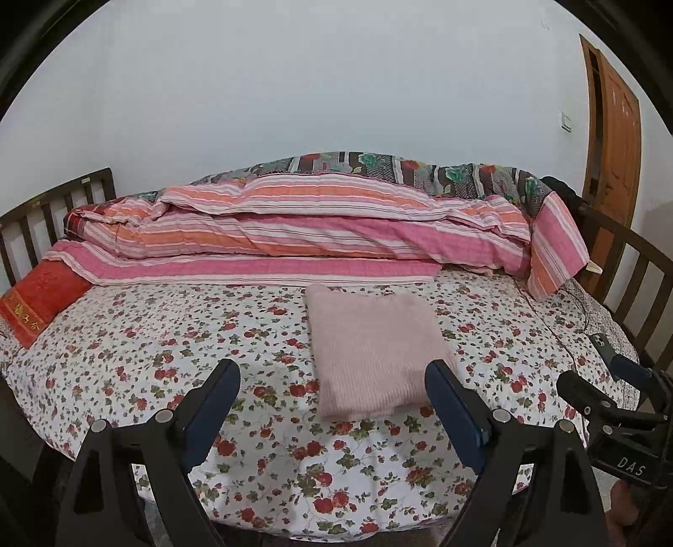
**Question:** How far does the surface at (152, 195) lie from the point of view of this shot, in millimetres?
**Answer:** 723 millimetres

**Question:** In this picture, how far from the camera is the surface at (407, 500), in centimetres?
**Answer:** 22.6 centimetres

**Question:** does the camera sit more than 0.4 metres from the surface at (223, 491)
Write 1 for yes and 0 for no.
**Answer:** 0

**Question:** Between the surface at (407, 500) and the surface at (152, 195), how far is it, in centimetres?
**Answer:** 107.6 centimetres

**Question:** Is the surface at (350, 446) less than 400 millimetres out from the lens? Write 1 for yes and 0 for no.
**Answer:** 1

